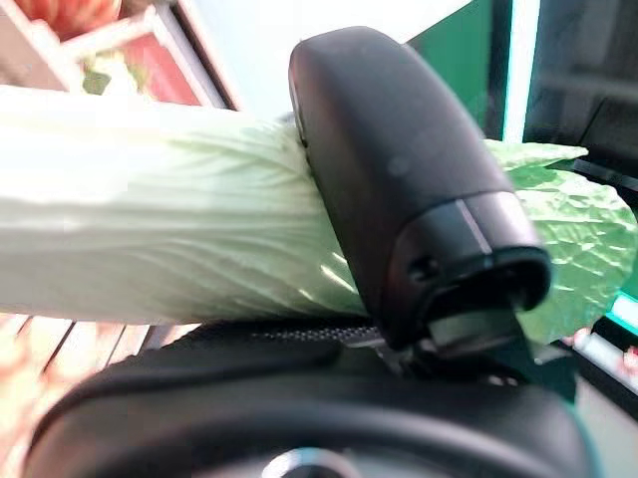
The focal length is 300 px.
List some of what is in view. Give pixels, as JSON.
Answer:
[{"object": "cabbage", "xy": [151, 240]}]

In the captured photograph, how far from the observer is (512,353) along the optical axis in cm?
5.4

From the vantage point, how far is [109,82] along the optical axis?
452 mm
